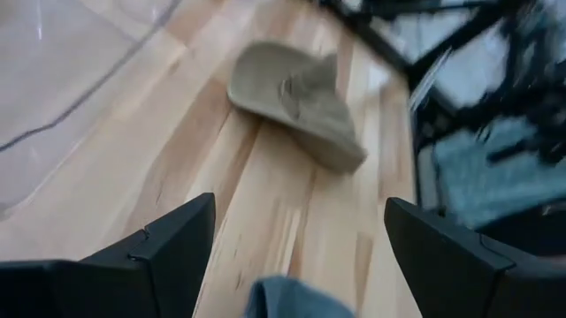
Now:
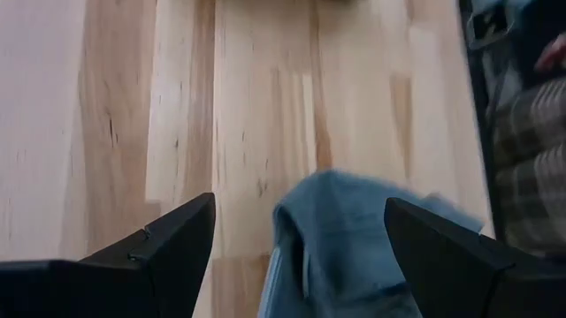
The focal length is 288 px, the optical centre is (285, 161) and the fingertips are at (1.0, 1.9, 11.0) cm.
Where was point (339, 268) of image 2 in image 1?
out of view
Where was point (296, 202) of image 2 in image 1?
[270, 286]
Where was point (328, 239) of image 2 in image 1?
out of view
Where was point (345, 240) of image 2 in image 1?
out of view
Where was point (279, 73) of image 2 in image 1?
[280, 202]
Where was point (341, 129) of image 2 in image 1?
[312, 258]
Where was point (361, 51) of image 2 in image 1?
[340, 208]
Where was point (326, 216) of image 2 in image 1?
[284, 315]
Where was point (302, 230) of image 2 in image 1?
[268, 309]
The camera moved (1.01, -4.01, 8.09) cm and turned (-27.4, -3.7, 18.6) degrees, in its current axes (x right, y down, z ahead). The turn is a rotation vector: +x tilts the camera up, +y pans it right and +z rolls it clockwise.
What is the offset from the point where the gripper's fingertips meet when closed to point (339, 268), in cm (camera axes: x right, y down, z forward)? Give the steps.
Match in image 1: out of view, so can't triangulate
Depth ≈ 20.3 cm
Right of the camera ≈ 3.8 cm
Down from the camera ≈ 7.7 cm
Offset = (right, down, depth) - fingertips = (3.8, 7.7, 20.3) - (1.0, 1.9, 11.0) = (2.8, 5.8, 9.3) cm
Between the fingers? no
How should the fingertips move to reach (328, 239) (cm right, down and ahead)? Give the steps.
Match in image 1: out of view, so can't triangulate
Depth ≈ 20.2 cm
Right of the camera = (x - centre x) * depth / focal length = (328 - 285) * 20.2 / 288 = 3.0 cm
Down from the camera = (y - centre y) * depth / focal length = (239 - 161) * 20.2 / 288 = 5.5 cm
Offset = (right, down, depth) - fingertips = (3.0, 5.5, 20.2) - (1.0, 1.9, 11.0) = (2.0, 3.6, 9.2) cm
Between the fingers? no
